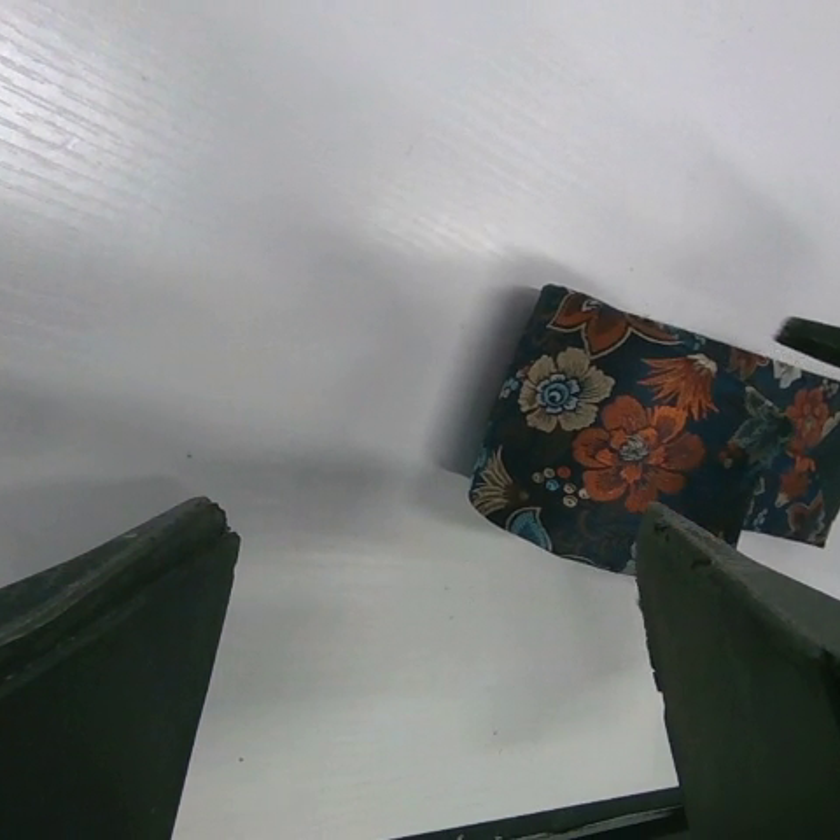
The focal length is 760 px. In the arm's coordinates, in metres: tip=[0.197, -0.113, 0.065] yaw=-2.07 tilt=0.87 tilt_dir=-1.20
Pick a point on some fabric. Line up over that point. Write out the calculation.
Fabric: pixel (648, 415)
Spot straight below the gripper: (299, 444)
Offset right in the picture ≈ 0.067 m
Offset up in the picture ≈ 0.009 m
Picture right, in the arm's axes = (cos(yaw), sin(yaw)) = (cos(-2.07), sin(-2.07)) = (-0.479, -0.878)
Picture up, in the arm's axes = (-sin(yaw), cos(yaw)) = (0.878, -0.479)
Move = offset right × picture right + offset up × picture up = 0.067 × (-0.479, -0.878) + 0.009 × (0.878, -0.479) = (-0.024, -0.063) m
Target = tip + move = (0.197, -0.113) + (-0.024, -0.063) = (0.173, -0.176) m
Length of the move = √((-0.024)² + (-0.063)²) = 0.067 m
Already lined up (within 0.02 m)? 0.067 ≥ 0.02, so no
